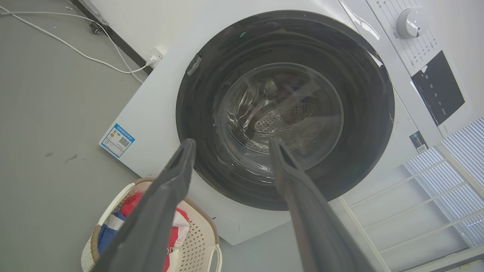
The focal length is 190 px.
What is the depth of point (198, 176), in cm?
57.2
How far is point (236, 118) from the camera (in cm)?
50.9
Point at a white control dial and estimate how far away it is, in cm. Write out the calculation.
Position in the image: (411, 23)
Edges: (396, 26), (424, 20)
Span in the image = sqrt((424 - 396)^2 + (26 - 20)^2) = 29 px
Real span ≈ 5.4 cm
Distance from the camera = focal length * real span / span in the image = 190 * 5.4 / 29 = 35.4 cm
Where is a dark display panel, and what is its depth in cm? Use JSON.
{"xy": [436, 88], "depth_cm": 40.0}
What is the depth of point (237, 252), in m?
0.761
